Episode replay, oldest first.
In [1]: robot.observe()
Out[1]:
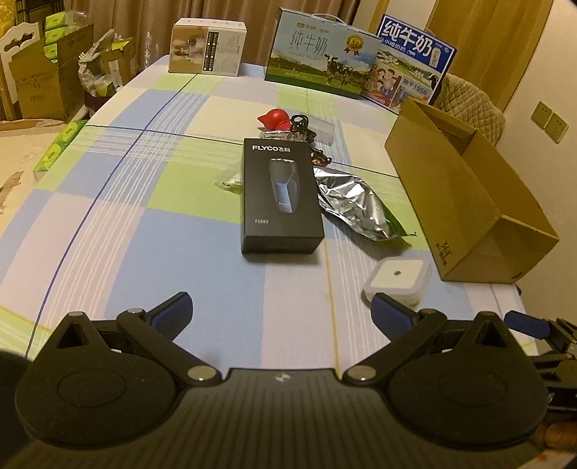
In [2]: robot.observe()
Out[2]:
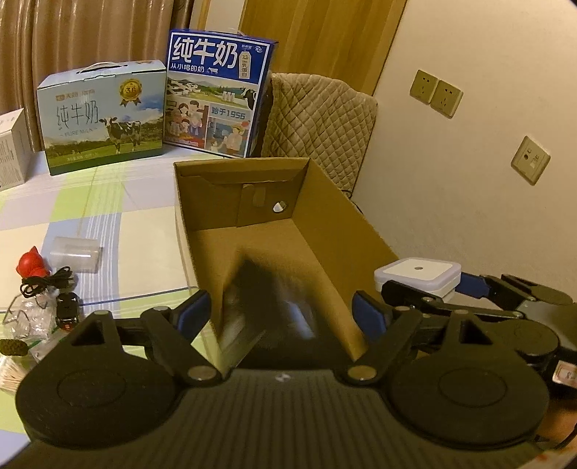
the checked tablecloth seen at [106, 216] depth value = 15.4in
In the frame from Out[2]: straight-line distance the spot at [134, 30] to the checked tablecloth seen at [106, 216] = 44.5in
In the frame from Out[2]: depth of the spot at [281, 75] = 23.7in
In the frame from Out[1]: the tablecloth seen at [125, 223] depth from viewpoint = 10.6in
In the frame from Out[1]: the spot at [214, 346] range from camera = 8.5in
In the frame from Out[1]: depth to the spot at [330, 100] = 25.3in
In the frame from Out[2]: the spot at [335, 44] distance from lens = 24.7in
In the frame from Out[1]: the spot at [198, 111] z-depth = 18.0in
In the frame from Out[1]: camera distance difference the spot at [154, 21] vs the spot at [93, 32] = 11.2in
